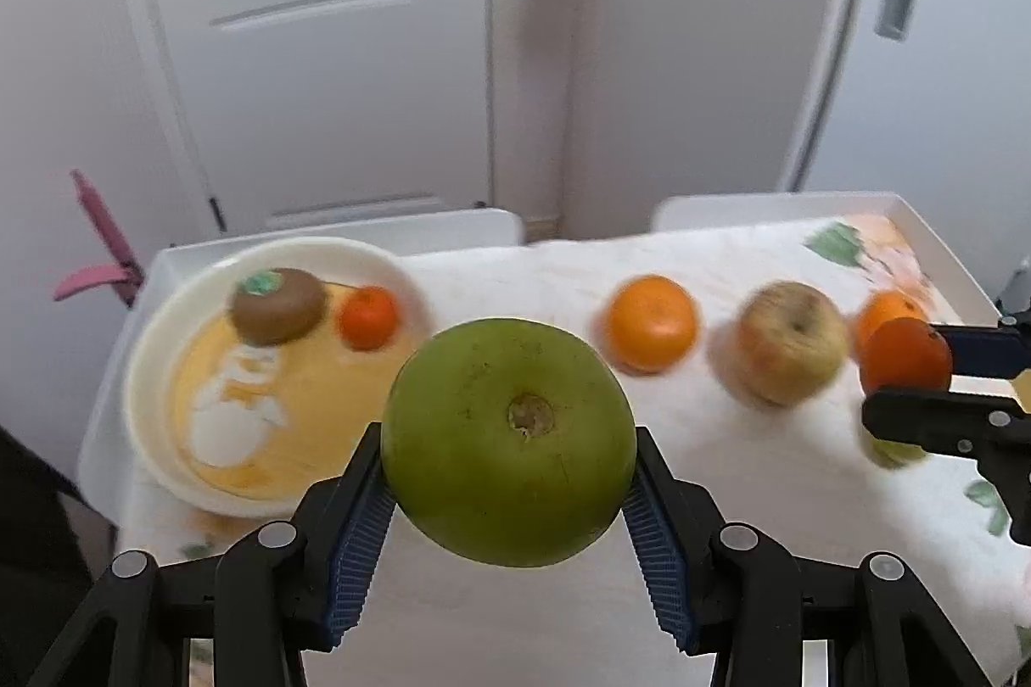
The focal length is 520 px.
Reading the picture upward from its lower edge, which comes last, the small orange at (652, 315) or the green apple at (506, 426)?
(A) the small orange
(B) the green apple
(A)
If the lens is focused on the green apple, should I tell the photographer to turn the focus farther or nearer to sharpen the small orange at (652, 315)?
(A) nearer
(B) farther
(B)
